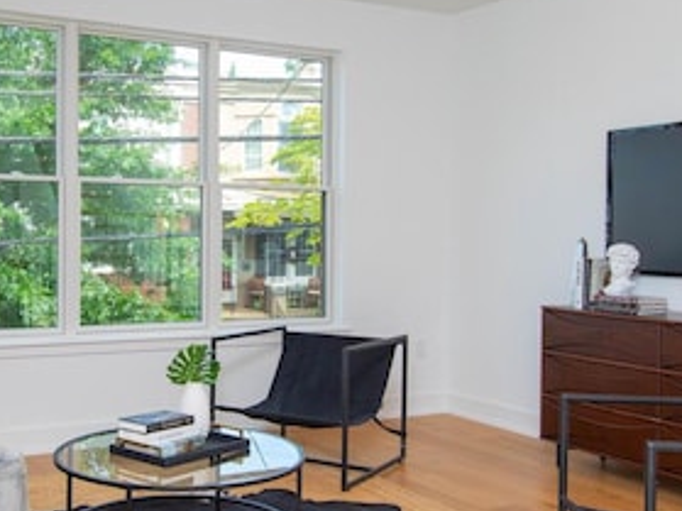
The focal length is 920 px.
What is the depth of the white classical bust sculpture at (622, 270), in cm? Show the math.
Endpoints: (624, 242), (617, 298)
Real span ≈ 28.5 cm
Span in the image = sqrt((624 - 617)^2 + (298 - 242)^2) = 56 px
Depth = focal length * real span / span in the image = 920 * 28.5 / 56 = 468.2 cm
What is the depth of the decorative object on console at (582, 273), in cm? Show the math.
Endpoints: (586, 238), (581, 309)
Real span ≈ 37.9 cm
Span in the image = sqrt((586 - 581)^2 + (309 - 238)^2) = 71 px
Depth = focal length * real span / span in the image = 920 * 37.9 / 71 = 491.1 cm
